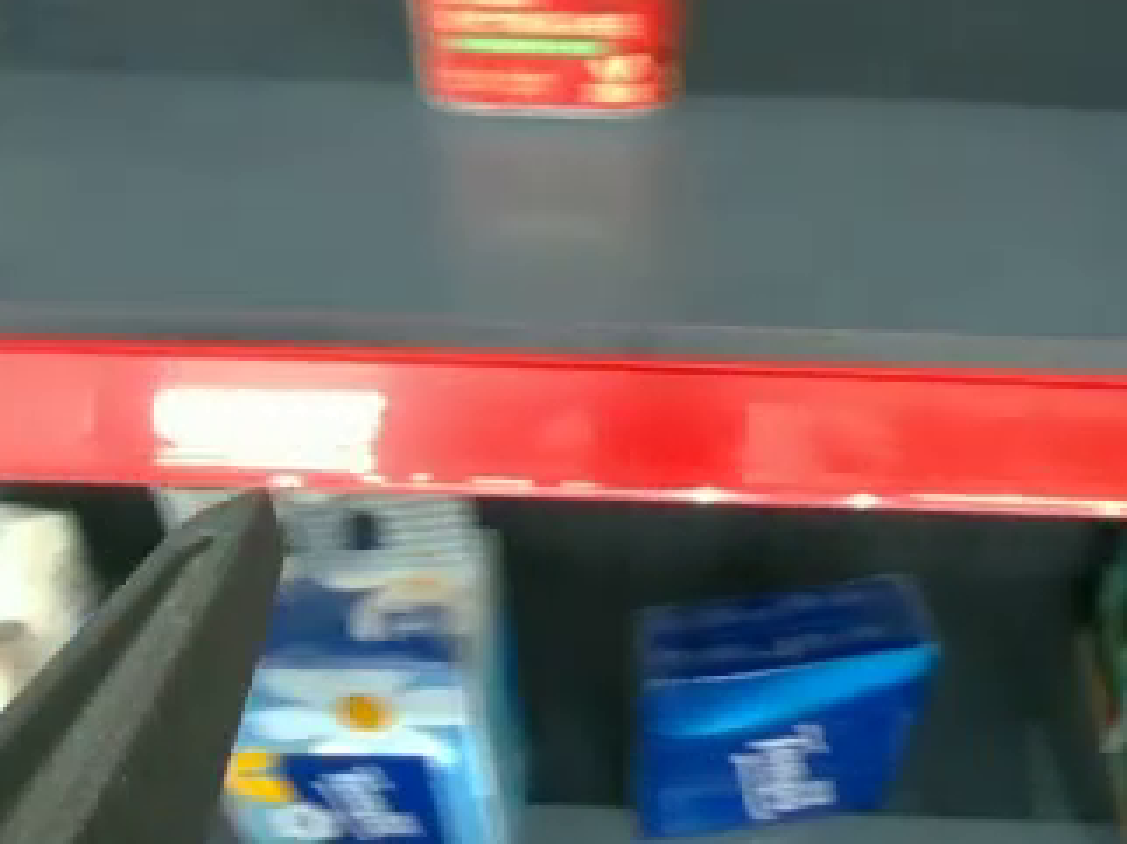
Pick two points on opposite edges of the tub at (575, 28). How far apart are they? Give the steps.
Actual size ≈ 8.5 cm
Edges: (411, 28), (677, 28)
Size in the image = 677 - 411 = 266 px
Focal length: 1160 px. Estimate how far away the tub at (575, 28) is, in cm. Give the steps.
Distance from the camera = focal length × actual size / size in the image = 1160 × 8.5 / 266 = 37.1 cm
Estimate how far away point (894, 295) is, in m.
0.320
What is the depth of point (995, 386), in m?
0.306
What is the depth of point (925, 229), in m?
0.345
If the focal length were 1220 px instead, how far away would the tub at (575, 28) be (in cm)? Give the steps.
Distance from the camera = focal length × actual size / size in the image = 1220 × 8.5 / 266 = 39.0 cm
